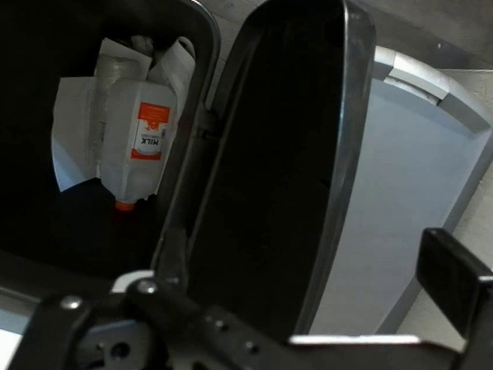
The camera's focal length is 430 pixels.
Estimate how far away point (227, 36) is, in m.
0.996
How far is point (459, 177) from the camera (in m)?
0.489
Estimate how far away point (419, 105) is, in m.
0.469
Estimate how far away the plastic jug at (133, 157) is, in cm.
82.0
